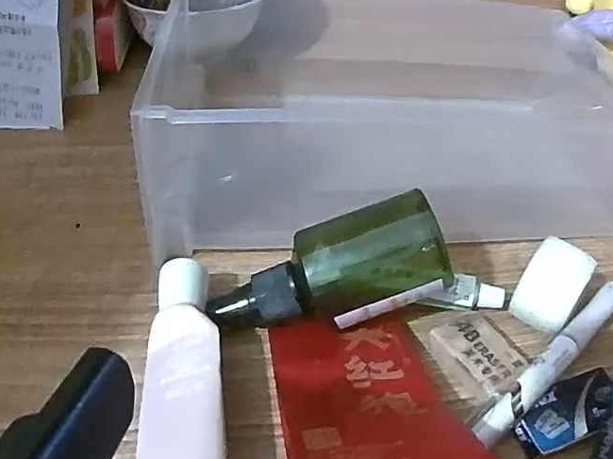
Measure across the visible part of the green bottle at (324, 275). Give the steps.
Actual span ≈ 3.4 cm
Opposite edges: (310, 226), (337, 315)
Span in the image = √((337 − 310)² + (315 − 226)²) = 93 px
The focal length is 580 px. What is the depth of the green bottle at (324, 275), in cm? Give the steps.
Distance = focal length × actual span / span in the image = 580 × 3.4 / 93 = 21.2 cm
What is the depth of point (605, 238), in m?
0.302
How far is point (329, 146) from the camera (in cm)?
22.8
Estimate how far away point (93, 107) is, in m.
0.343
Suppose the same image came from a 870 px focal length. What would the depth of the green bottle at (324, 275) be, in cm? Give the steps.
Distance = focal length × actual span / span in the image = 870 × 3.4 / 93 = 31.8 cm
